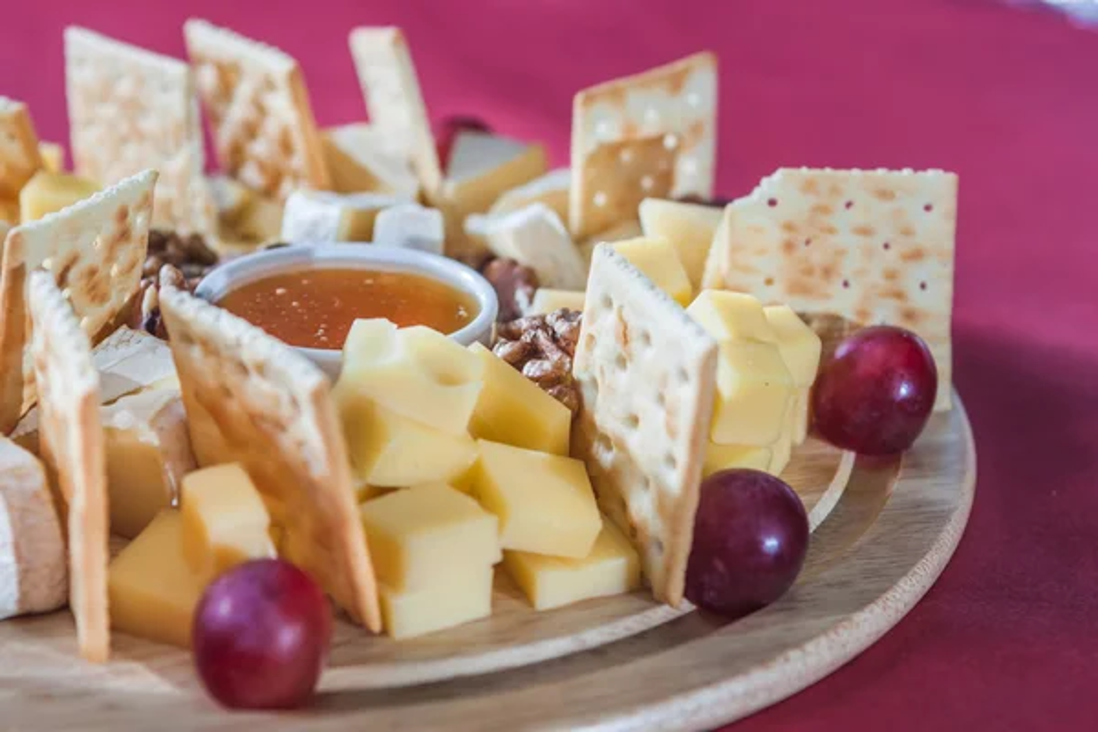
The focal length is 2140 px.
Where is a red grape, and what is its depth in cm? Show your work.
Pixel: (262, 635)
Edge pixels: (246, 707), (279, 560)
Apparent span = √((279 - 246)² + (707 - 560)²) = 151 px
True span ≈ 2.2 cm
Depth = focal length × true span / apparent span = 2140 × 2.2 / 151 = 31.2 cm
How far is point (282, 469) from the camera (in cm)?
32.9
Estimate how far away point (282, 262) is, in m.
0.420
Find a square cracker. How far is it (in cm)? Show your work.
Pixel: (72, 454)
Edge pixels: (50, 275), (101, 659)
Apparent span = √((101 - 50)² + (659 - 275)²) = 387 px
True span ≈ 5.7 cm
Depth = focal length × true span / apparent span = 2140 × 5.7 / 387 = 31.5 cm
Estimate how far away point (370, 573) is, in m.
0.325
